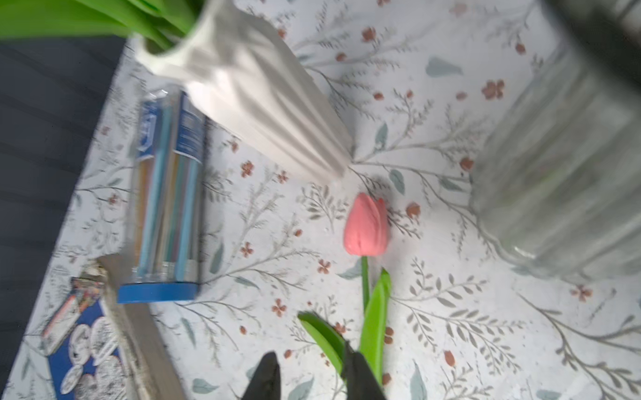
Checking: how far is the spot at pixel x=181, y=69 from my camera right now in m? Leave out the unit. 0.132
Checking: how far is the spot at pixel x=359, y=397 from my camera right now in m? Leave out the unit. 0.076
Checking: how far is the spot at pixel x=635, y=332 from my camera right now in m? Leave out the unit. 0.192
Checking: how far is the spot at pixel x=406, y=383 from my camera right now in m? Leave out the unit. 0.234
